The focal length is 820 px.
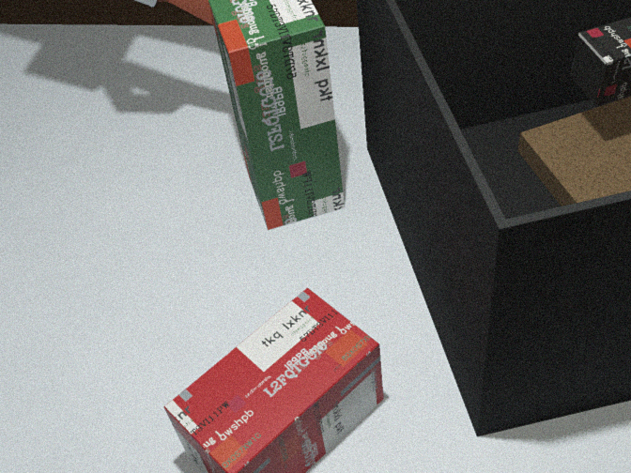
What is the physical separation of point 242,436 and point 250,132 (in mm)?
236

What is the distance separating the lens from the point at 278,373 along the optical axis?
0.528m

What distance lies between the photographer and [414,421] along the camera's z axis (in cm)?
57.8

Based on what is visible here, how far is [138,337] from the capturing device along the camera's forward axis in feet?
2.127

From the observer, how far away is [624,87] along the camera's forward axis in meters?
0.637

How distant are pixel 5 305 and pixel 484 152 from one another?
0.439 metres

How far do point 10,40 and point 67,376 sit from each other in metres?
0.485

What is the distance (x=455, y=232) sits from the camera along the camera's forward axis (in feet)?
1.607

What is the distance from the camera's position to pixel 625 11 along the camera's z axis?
2.297 feet

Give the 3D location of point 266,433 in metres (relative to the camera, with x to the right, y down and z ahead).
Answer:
(-0.030, 0.121, 0.501)

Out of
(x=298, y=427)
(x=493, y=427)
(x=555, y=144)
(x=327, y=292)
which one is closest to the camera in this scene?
(x=298, y=427)

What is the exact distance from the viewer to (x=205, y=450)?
1.638 feet

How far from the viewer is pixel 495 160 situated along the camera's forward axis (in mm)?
731

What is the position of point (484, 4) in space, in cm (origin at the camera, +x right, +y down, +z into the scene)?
(13.6, -18.7, 66.3)

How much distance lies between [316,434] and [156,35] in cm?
54.9

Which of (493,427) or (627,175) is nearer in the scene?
(493,427)

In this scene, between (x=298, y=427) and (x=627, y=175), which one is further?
(x=627, y=175)
